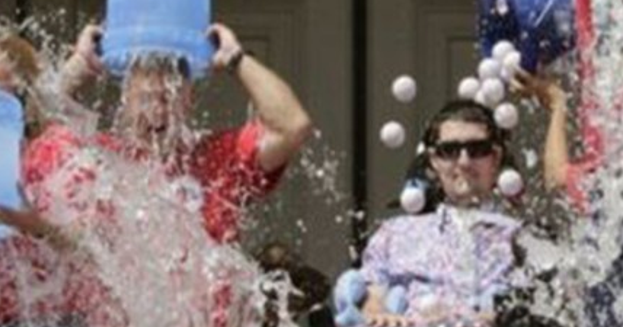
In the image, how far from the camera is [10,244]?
13.8 meters

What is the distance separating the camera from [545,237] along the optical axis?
14.5 m

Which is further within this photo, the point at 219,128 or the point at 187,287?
the point at 219,128

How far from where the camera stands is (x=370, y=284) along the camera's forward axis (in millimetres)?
14845

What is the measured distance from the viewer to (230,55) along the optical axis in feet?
47.0

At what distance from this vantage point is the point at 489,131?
49.0ft

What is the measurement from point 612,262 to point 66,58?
15.9 feet

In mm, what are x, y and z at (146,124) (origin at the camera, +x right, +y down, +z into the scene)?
(-395, -94, 14124)

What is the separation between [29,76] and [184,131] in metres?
0.56

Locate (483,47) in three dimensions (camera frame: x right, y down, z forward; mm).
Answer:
(441, -298, 15093)

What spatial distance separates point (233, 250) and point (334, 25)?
226 inches

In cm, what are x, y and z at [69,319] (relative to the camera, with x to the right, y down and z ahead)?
(-57, 37, 1388)

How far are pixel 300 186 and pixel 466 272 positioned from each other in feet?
15.8

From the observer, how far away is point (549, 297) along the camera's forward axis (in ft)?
45.6

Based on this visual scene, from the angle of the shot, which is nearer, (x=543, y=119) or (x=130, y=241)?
(x=130, y=241)

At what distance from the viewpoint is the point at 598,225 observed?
12.9 m

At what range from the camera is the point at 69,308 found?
45.6 ft

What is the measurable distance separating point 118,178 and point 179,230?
24 cm

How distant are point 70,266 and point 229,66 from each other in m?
0.78

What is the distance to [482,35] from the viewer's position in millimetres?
15006
